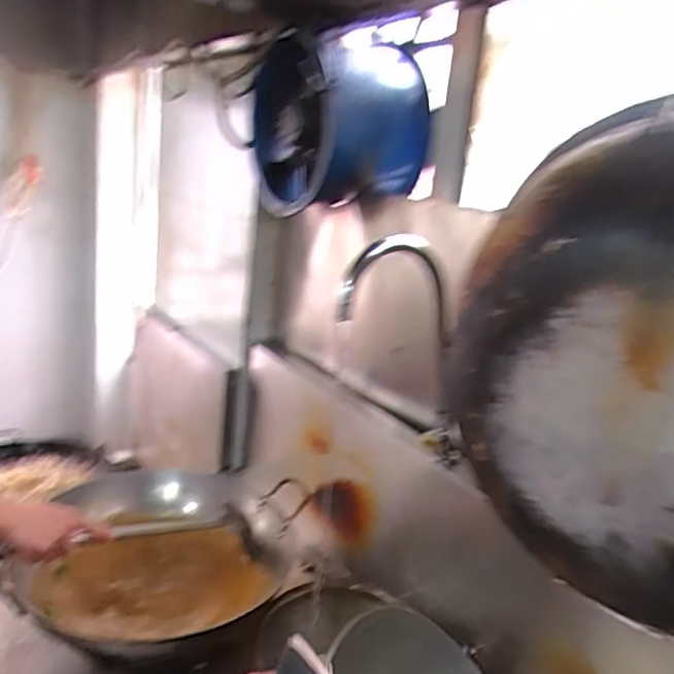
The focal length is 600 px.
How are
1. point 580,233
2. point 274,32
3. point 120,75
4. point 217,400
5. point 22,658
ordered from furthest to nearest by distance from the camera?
point 120,75
point 217,400
point 274,32
point 22,658
point 580,233

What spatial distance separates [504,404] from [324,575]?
0.806 metres

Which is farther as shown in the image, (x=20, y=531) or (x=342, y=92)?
(x=342, y=92)

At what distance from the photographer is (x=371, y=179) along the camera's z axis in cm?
119.2

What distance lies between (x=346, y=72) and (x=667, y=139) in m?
0.741

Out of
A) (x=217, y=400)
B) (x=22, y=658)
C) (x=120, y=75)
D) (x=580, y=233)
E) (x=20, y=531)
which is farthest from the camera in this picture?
(x=120, y=75)

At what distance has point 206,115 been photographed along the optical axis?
1.508 metres

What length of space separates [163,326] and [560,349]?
149.4cm

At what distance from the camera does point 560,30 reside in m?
0.960

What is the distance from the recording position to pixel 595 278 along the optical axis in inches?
20.04

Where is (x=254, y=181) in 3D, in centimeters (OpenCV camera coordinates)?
(-20.7, -38.6, 149.9)

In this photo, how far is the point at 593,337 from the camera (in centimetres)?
51.6

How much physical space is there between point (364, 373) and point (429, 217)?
0.368 meters

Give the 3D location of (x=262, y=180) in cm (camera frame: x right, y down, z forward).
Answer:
(-17.7, -37.1, 142.9)

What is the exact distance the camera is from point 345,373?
1301mm

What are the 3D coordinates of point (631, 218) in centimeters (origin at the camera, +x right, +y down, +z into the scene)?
(24.4, -9.8, 49.9)

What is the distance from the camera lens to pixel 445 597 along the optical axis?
3.384ft

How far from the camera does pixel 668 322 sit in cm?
47.5

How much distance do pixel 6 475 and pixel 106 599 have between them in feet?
2.861

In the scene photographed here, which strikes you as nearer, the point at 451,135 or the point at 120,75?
the point at 451,135

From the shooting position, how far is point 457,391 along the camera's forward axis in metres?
0.642

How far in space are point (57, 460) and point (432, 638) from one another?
4.865ft

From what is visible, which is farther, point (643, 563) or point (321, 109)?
point (321, 109)
